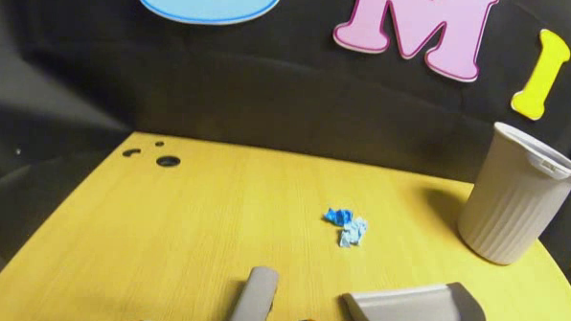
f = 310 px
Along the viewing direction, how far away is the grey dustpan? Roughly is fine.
36 cm
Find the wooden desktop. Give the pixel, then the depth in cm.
<152, 240>, 40 cm
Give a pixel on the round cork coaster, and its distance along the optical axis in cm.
not found
